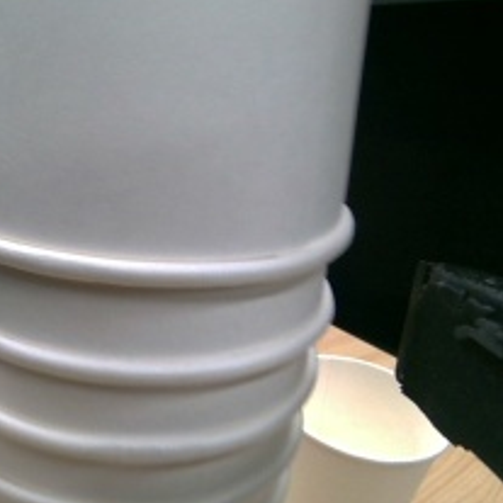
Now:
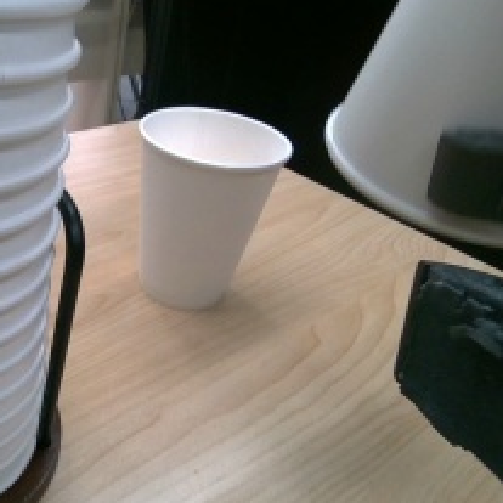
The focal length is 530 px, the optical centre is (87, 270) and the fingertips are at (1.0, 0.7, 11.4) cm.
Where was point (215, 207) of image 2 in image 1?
[364, 498]
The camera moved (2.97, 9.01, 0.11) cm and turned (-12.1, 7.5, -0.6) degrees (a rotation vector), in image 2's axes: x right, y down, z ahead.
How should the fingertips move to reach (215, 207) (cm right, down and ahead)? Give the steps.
Same point in image 1: (364, 498)
Lens distortion: small
Corrected for the turn = (364, 498) rotated by (12.1, -7.5, 0.6) degrees = (265, 368)
Shift in y = 368 − 207 = 161 px
Pixels from centre = 368 − 270 = 98 px
Depth = (focal length × move down − pixels from centre × move ahead) / shift = (530 × 9.01 − 98 × 0.11) / 161 = (4775.3 − 10.78) / 161 = 4764.52 / 161 = 29.6 cm
Right of the camera = (x − centre x) × depth / focal length = (215 − 87) × 29.6 / 530 = 7.1 cm
Down from the camera = (y − centre y) × depth / focal length = (207 − 270) × 29.6 / 530 = -3.5 cm
Offset = (right, down, depth) − fingertips = (7.1, -3.5, 29.6) − (1.0, 0.7, 11.4) = (6.1, -4.2, 18.2) cm
Would the fingertips close on that exact spot? no
